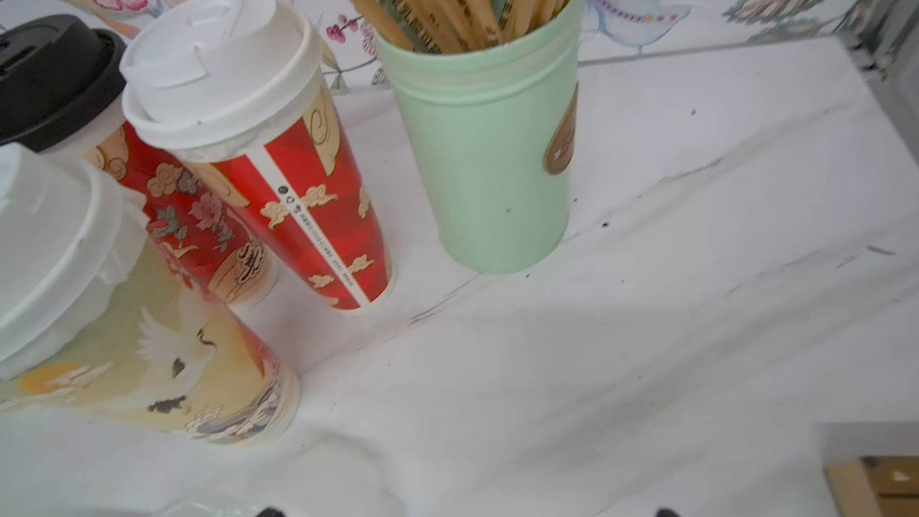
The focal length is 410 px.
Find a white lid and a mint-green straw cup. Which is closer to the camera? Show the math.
White lid: pixel (223, 61), depth ≈ 15.3 cm
Mint-green straw cup: pixel (484, 104), depth ≈ 19.4 cm
Depths: 15.3 < 19.4
Closer to the camera: white lid
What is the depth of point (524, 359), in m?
0.272
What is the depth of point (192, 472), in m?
0.274
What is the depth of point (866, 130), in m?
0.314
